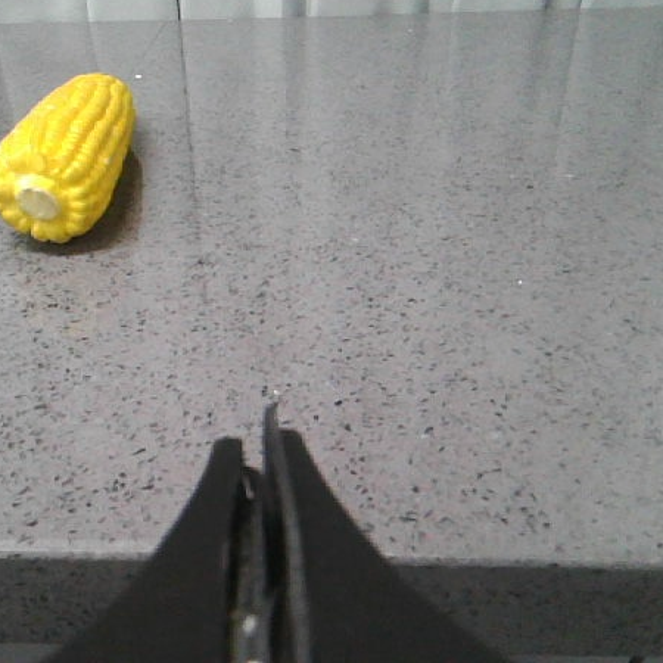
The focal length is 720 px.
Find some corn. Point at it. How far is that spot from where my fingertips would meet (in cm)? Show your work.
Where the fingertips would meet: at (264, 491), depth ≈ 11.7 cm
Corn: at (55, 168), depth ≈ 29.9 cm
Forward = object depth - fingertip depth = 29.9 - 11.7 = 18.2 cm
Right of the fingertips ≈ -8.1 cm
Down from the fingertips ≈ -8.3 cm
Distance = sqrt(forward^2 + right^2 + down^2) = sqrt(18.2^2 + (-8.1)^2 + (-8.3)^2) = 21.6 cm
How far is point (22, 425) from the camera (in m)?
0.224
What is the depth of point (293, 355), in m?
0.249
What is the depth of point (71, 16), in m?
0.738
